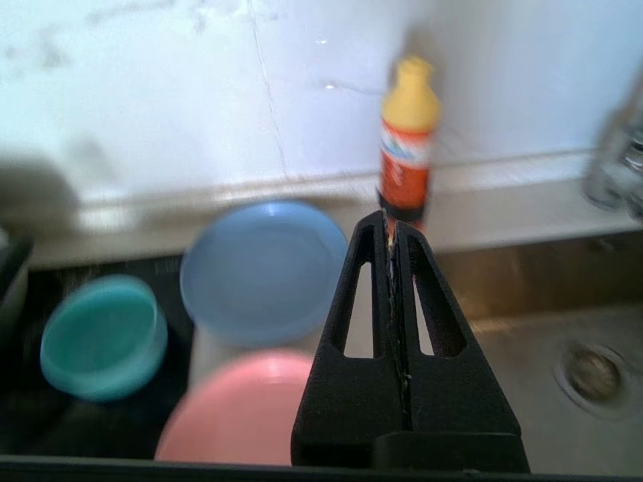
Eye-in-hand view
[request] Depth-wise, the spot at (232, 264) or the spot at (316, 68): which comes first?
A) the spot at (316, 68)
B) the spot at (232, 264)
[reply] A
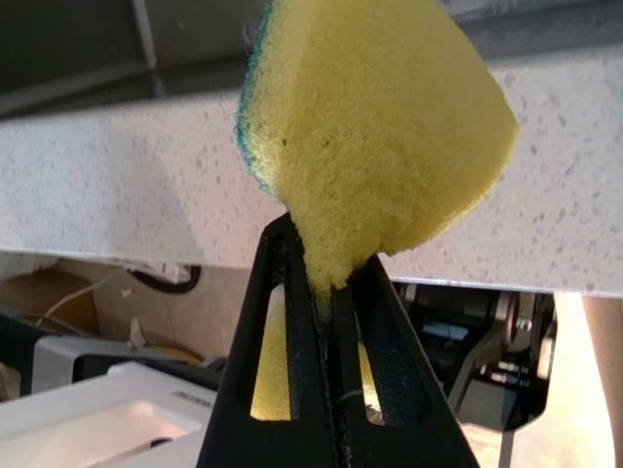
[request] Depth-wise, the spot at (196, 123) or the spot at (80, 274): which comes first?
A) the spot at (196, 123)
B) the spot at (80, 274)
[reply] A
